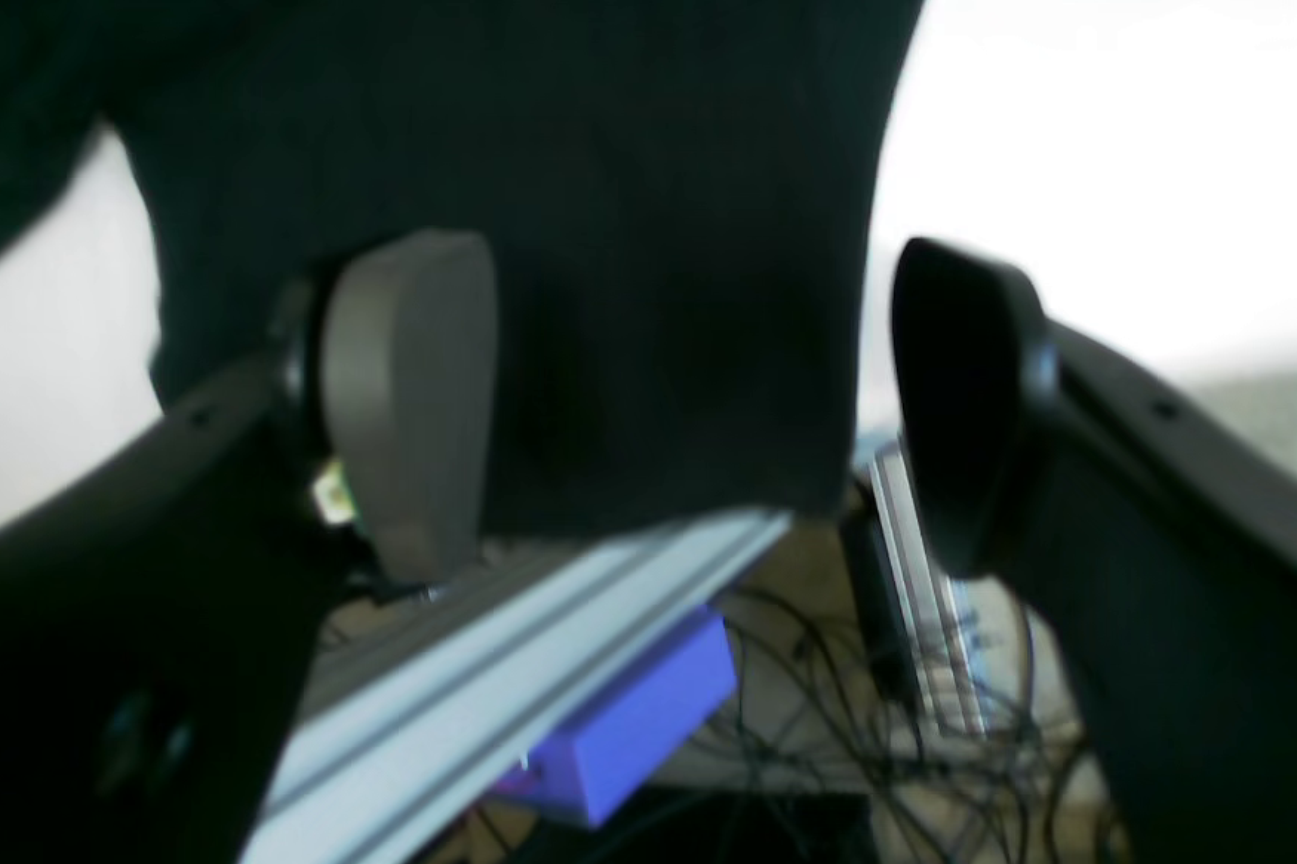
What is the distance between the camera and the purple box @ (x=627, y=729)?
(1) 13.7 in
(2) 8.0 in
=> 1
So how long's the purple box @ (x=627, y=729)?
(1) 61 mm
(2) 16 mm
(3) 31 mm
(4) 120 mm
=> 4
